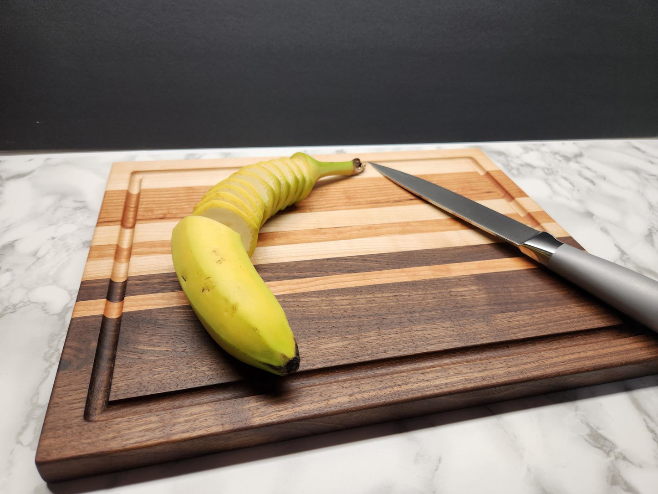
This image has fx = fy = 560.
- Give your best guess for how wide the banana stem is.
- 1.2 centimetres.
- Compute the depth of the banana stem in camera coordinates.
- 48.7 centimetres.
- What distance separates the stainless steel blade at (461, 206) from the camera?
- 46.1 centimetres.
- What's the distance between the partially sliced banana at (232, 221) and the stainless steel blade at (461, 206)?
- 19.4 centimetres.
